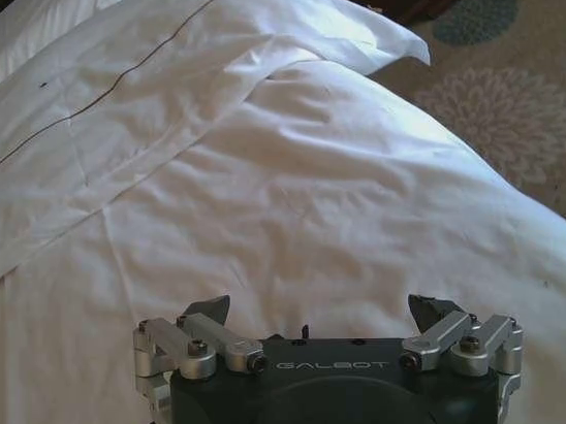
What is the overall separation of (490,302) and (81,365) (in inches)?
16.07

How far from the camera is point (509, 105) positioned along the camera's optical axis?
3.350ft

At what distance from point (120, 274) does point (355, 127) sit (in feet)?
1.040

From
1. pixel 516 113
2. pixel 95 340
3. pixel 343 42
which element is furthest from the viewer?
pixel 516 113

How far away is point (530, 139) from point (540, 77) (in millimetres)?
194

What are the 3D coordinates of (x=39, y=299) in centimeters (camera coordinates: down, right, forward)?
(11.1, -30.6, 52.1)

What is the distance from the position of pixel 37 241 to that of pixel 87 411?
0.270 metres

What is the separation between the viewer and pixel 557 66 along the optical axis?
1005 millimetres

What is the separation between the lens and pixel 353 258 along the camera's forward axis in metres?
0.359

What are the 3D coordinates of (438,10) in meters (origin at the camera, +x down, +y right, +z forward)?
(-0.655, 0.505, 1.293)

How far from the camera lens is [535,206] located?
33.7 centimetres

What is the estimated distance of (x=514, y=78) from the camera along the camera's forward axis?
1.049 metres

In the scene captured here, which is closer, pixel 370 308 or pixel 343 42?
pixel 370 308

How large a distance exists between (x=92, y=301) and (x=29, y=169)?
28.0cm

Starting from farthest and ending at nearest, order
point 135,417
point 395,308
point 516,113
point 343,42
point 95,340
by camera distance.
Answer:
point 516,113 → point 343,42 → point 95,340 → point 135,417 → point 395,308

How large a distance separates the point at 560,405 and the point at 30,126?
78.2 centimetres

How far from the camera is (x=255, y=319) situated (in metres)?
0.374

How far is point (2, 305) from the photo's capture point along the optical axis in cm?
56.8

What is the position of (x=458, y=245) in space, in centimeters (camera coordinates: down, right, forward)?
(2.8, 14.5, 33.2)

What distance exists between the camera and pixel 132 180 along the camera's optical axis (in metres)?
0.553

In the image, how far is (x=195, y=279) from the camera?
16.93 inches

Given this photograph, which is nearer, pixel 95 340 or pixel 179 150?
pixel 95 340

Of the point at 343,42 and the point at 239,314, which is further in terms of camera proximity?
the point at 343,42
